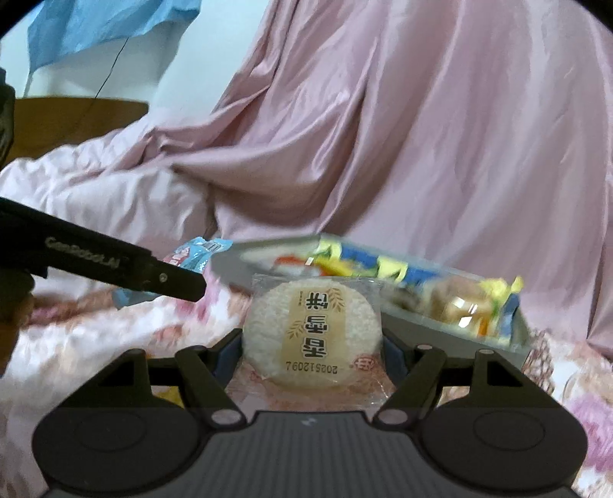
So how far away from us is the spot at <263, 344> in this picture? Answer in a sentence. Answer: It's 120 millimetres away.
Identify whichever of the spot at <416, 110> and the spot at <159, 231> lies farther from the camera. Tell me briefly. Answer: Probably the spot at <416, 110>.
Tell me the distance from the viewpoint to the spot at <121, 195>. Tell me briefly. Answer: Around 340 millimetres.
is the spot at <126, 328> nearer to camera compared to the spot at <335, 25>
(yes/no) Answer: Yes.
